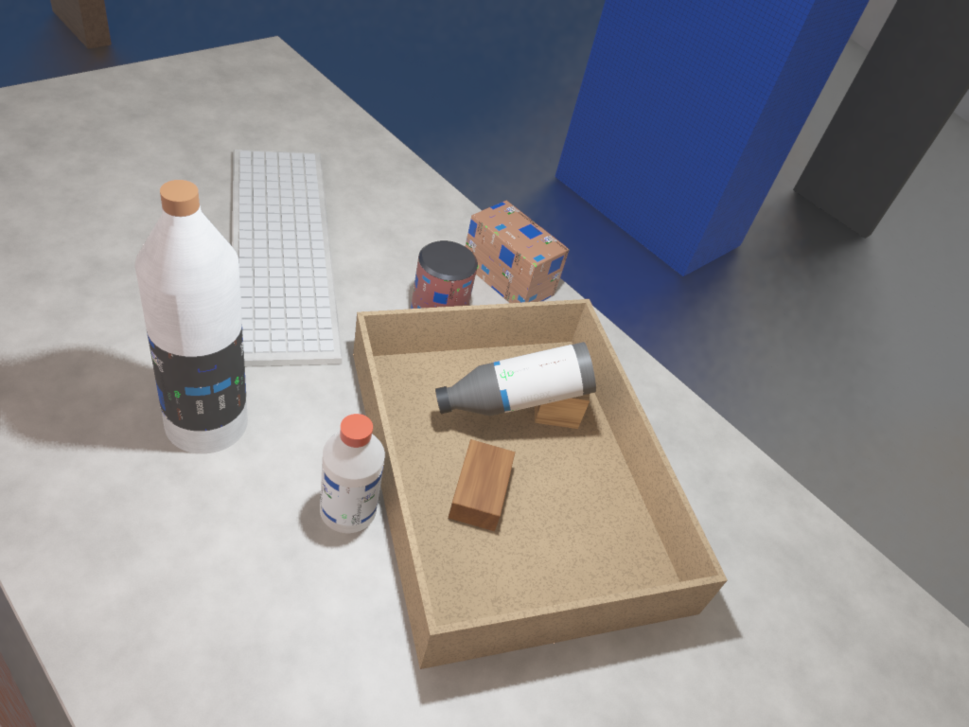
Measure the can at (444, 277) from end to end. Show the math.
Real size: about 8.4 cm
Opposite edges: (441, 306), (450, 241)
Size in pixels = sqrt((450 - 441)^2 + (306 - 241)^2) = 66 px
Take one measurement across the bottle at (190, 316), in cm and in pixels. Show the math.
Real size: about 8.3 cm
Opposite edges: (145, 319), (240, 313)
Size in pixels = sqrt((240 - 145)^2 + (319 - 313)^2) = 95 px
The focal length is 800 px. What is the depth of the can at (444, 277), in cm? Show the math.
Distance = focal length * real size / size in pixels = 800 * 8.4 / 66 = 101.8 cm
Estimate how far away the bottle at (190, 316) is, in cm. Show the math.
Distance = focal length * real size / size in pixels = 800 * 8.3 / 95 = 69.9 cm
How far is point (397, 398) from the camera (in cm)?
95.5
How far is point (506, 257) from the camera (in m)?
1.07
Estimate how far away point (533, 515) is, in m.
0.88
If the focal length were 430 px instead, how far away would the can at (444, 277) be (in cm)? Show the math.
Distance = focal length * real size / size in pixels = 430 * 8.4 / 66 = 54.7 cm
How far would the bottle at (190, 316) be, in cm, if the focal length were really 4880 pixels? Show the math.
Distance = focal length * real size / size in pixels = 4880 * 8.3 / 95 = 426.4 cm
